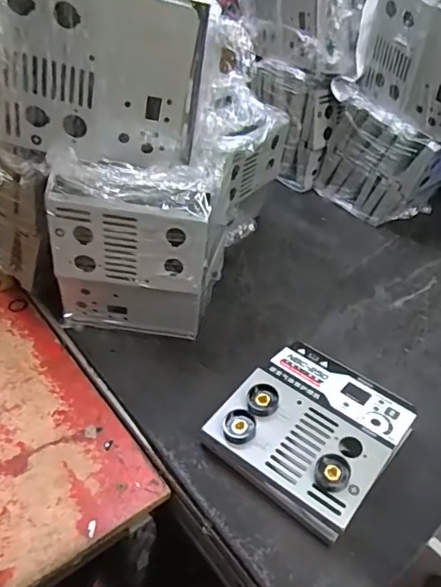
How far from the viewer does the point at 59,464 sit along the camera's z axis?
1.650 ft

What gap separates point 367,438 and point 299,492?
85mm

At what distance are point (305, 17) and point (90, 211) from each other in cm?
48.4

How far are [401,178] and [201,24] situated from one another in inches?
16.82

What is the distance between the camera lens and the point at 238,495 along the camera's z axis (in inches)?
18.19

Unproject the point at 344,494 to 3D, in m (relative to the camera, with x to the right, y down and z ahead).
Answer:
(0.108, 0.174, 0.418)

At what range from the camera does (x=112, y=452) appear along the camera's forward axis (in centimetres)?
51.9

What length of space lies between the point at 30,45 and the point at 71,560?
0.451m

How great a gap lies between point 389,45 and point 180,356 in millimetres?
524

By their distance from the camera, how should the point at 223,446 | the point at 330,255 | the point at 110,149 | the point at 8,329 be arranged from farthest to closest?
the point at 330,255 > the point at 8,329 > the point at 110,149 > the point at 223,446

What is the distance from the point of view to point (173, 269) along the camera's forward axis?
540 millimetres

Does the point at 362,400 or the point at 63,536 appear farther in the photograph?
the point at 362,400

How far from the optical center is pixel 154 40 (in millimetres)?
473

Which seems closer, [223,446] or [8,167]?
[223,446]

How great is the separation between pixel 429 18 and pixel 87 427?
645 mm

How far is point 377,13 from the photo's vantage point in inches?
27.97

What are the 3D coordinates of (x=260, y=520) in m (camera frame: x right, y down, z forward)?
(0.037, 0.207, 0.444)

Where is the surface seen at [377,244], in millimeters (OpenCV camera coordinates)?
(253, -77, 795)

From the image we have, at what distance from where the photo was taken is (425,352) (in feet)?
2.006

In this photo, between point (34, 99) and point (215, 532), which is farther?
point (34, 99)

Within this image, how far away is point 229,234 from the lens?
2.535 feet

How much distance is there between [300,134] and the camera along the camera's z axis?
0.860m

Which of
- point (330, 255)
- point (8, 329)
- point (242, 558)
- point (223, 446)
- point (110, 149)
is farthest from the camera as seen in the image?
point (330, 255)
